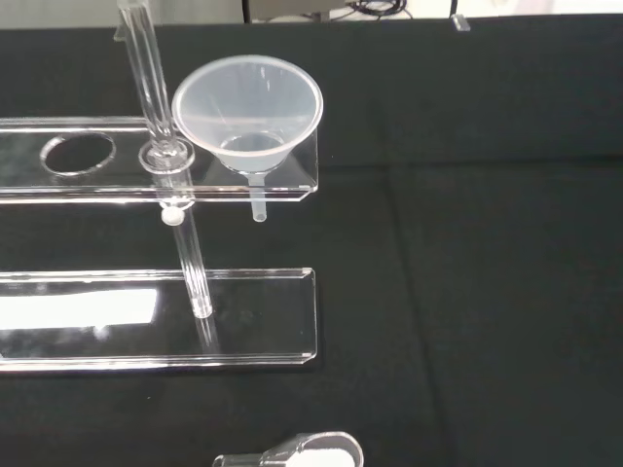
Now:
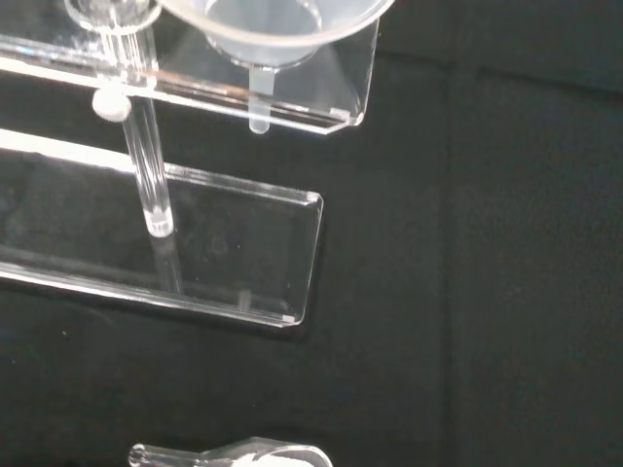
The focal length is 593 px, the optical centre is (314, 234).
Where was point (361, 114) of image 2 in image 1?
[316, 185]
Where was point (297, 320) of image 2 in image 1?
[313, 354]
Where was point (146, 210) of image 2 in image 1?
[192, 297]
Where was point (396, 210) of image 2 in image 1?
[369, 269]
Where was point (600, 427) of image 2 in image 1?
[551, 388]
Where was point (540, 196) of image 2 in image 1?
[472, 239]
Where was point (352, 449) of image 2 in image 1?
[371, 435]
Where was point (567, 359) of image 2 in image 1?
[516, 346]
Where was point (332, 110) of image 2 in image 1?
[300, 186]
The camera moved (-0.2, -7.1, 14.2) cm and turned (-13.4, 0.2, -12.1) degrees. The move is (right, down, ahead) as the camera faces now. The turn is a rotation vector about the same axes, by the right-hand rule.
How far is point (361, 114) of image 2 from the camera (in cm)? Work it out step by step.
In image 1: (316, 185)
Lens distortion: small
With the camera's turn undone = (316, 185) rotated by (13.4, -0.2, 12.1) degrees = (340, 42)
Parallax in y = 42 - 114 = -72 px
Pixels from centre = 42 - 234 = -192 px
Depth = (focal length * move down - pixels from centre * move ahead) / parallax = (593 * (-7.1) - (-192) * 14.2) / (-72) = (-4210.3 - (-2726.4)) / (-72) = -1483.9 / (-72) = 20.6 cm
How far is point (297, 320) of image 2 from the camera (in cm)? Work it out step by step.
In image 1: (313, 354)
Lens distortion: small
With the camera's turn undone = (313, 354) rotated by (13.4, -0.2, 12.1) degrees = (301, 212)
Parallax in y = 212 - 320 = -108 px
Pixels from centre = 212 - 234 = -22 px
Depth = (focal length * move down - pixels from centre * move ahead) / parallax = (593 * (-7.1) - (-22) * 14.2) / (-108) = (-4210.3 - (-312.4)) / (-108) = -3897.9 / (-108) = 36.1 cm
